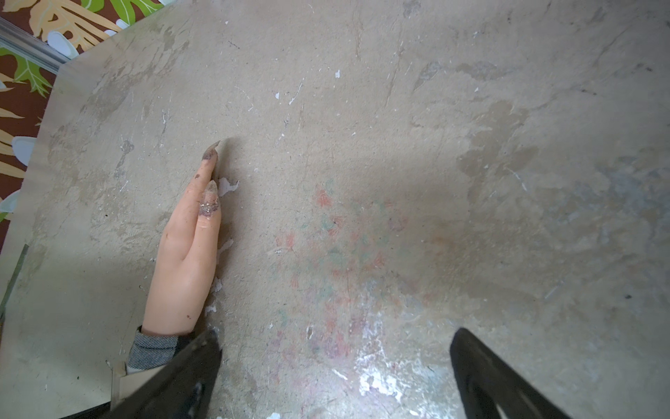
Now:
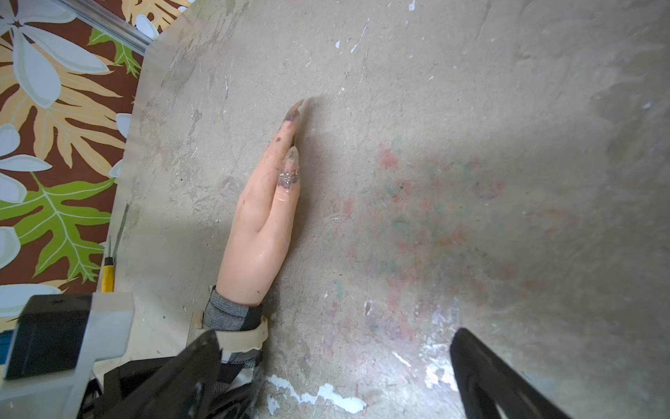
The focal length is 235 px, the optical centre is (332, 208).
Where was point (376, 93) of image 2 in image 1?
[311, 141]
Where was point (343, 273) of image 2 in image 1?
[286, 302]
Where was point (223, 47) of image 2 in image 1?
[160, 81]
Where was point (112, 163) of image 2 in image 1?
[4, 195]
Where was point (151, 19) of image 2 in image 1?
[68, 37]
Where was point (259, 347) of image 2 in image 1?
hidden
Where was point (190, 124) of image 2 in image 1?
[119, 155]
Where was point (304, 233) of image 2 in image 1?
[248, 267]
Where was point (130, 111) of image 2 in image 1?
[34, 134]
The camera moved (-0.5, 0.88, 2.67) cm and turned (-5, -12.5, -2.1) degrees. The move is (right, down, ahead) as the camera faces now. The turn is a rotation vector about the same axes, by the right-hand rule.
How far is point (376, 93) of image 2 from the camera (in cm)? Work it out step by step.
Match in image 1: (311, 141)
Lens distortion: small, but non-square pixels can throw off triangulation
Estimated depth ≈ 19.8 cm
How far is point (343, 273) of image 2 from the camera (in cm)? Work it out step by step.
Match in image 1: (286, 302)
Lens distortion: small
Without the rotation = (286, 302) rotated by (5, 12.5, 2.1) degrees = (336, 277)
Disparity in x = 336 - 343 = -7 px, too small to triangulate
Estimated depth ≈ 19.1 cm
